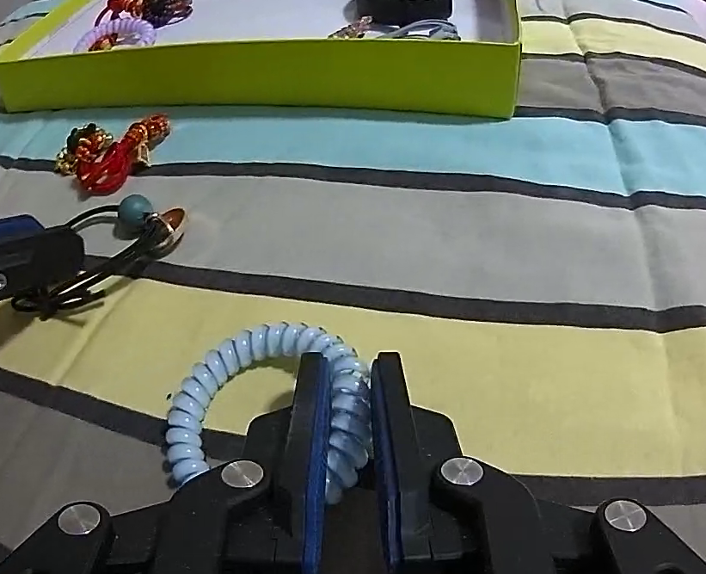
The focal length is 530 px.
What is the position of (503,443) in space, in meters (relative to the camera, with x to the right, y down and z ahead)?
(0.037, 0.039, 0.123)

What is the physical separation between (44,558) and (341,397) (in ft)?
0.258

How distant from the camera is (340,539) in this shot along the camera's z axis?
4.36 inches

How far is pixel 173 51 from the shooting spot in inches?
8.02

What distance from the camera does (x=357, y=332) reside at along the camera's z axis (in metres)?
0.147

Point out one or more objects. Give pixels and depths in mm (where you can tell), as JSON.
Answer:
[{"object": "lime-green tray", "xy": [262, 81], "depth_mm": 210}, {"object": "light-blue spiral hair tie", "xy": [211, 391]}]

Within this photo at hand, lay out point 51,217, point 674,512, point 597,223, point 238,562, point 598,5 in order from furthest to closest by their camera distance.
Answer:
point 598,5 > point 51,217 > point 597,223 > point 674,512 > point 238,562

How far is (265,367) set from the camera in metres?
0.143

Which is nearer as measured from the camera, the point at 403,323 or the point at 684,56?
the point at 403,323

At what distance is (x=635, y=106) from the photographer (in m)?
0.201

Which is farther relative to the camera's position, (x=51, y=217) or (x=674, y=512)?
(x=51, y=217)

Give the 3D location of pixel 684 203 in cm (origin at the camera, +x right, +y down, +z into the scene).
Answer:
(12.1, -2.8, 16.5)

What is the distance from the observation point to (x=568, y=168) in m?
0.182

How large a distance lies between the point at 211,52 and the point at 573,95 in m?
0.159

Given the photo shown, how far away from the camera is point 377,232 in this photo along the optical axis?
0.558 feet

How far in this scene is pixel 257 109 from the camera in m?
0.220

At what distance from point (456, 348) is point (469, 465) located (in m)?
0.063

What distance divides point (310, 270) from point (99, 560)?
0.113 m
